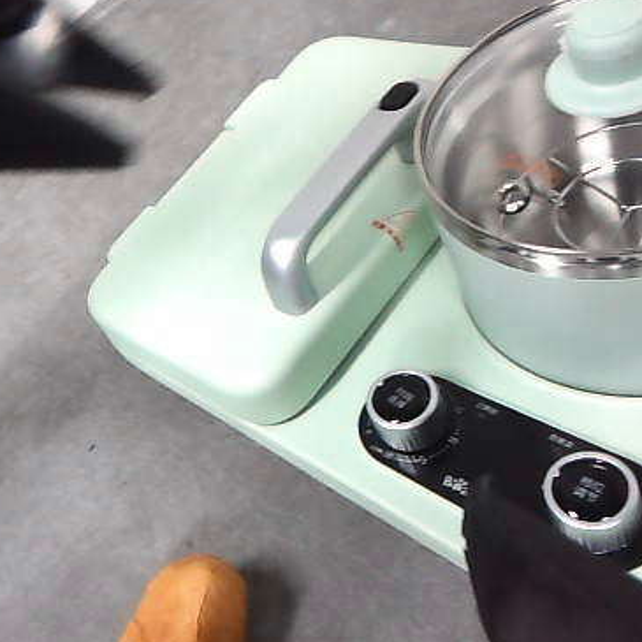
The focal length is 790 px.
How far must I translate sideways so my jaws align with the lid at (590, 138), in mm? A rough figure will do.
Looks like 169 millimeters to the right.
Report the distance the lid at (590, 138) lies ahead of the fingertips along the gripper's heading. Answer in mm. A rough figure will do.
About 259 millimeters, forward only.
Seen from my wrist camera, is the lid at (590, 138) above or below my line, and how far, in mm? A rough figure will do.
21 millimeters up in the wrist view.
